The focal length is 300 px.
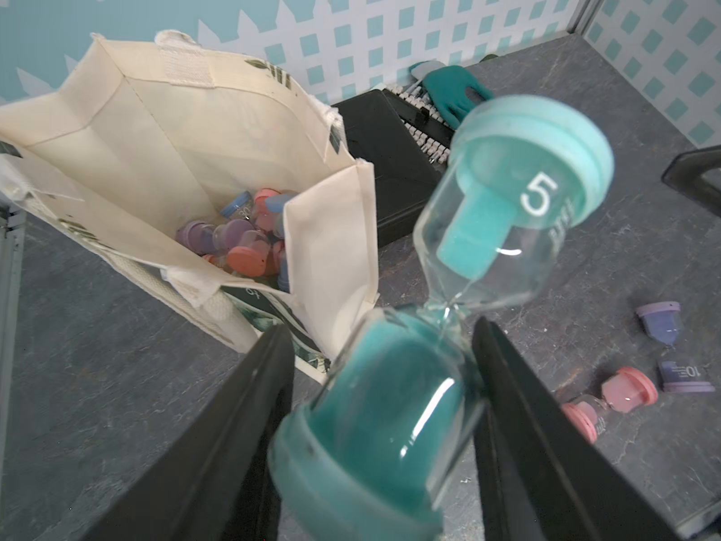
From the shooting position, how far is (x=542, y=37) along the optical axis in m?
0.62

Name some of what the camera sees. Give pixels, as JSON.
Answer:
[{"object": "teal hourglass", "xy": [402, 398]}]

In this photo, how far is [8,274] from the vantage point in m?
0.49

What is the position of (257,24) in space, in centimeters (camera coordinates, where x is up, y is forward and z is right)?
(34.1, 44.0, -15.2)

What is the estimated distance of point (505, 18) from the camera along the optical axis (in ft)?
1.88

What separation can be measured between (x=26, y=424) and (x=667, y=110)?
3.620 ft

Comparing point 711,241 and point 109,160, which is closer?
point 109,160

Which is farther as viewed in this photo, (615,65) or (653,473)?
(615,65)

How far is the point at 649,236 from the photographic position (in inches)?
18.74

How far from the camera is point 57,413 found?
0.39 metres

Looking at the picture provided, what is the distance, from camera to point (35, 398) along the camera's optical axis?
0.40 meters

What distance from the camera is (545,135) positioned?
76mm

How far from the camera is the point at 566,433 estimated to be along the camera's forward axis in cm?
5.9

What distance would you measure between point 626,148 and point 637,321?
0.34 m

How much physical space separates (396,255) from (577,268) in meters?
0.28

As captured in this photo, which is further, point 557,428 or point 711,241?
point 711,241

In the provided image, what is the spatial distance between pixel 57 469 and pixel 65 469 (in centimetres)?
1.1

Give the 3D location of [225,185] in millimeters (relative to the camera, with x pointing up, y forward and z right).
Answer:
(101, 379, -169)
